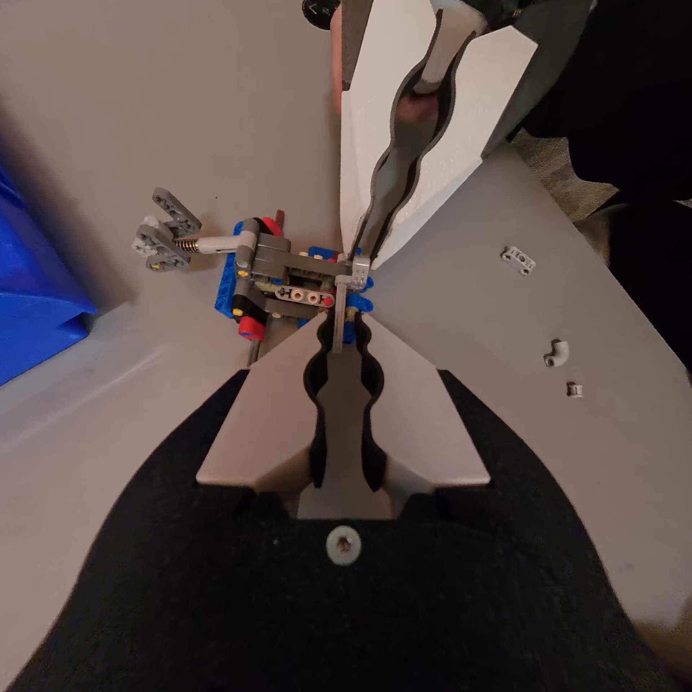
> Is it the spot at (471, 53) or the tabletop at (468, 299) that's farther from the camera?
the tabletop at (468, 299)
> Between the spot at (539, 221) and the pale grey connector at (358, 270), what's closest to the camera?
the pale grey connector at (358, 270)
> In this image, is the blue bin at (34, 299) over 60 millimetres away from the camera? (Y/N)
Y
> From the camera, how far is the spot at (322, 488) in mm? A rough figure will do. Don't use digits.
one hundred sixty-one millimetres
